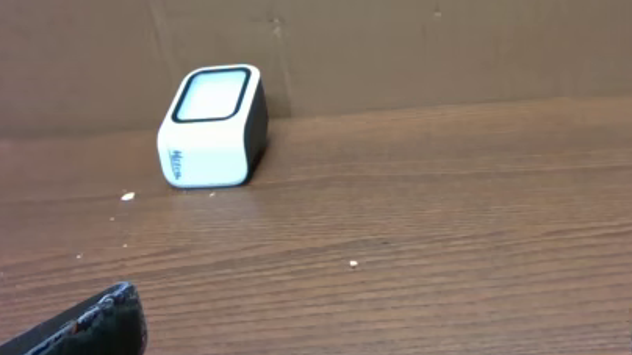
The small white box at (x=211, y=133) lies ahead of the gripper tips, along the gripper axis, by 37.2 centimetres.
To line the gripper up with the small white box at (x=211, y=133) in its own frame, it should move 17.2 centimetres to the left and 14.0 centimetres down.
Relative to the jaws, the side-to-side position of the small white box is 17.2 centimetres to the left.
